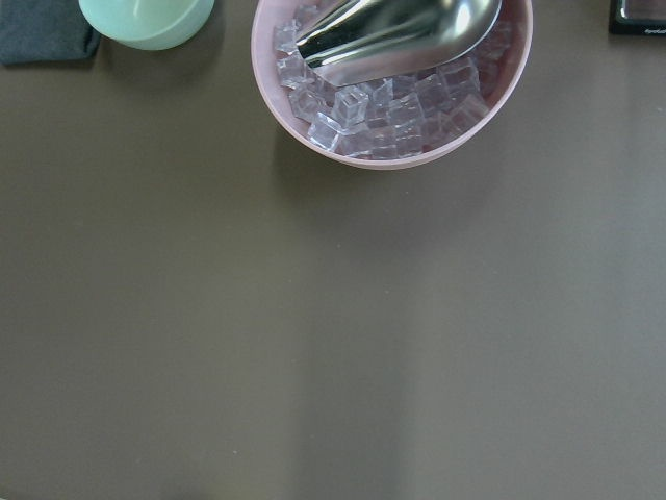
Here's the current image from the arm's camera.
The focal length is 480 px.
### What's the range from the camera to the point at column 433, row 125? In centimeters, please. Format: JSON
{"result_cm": 39}

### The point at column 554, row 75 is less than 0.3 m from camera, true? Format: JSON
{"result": false}

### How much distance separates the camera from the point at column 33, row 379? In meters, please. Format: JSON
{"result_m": 0.47}

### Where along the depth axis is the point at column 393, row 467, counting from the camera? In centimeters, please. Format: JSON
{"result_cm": 39}

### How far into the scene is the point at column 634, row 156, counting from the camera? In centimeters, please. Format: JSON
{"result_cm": 39}

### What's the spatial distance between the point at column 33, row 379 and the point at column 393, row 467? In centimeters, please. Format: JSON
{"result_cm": 35}

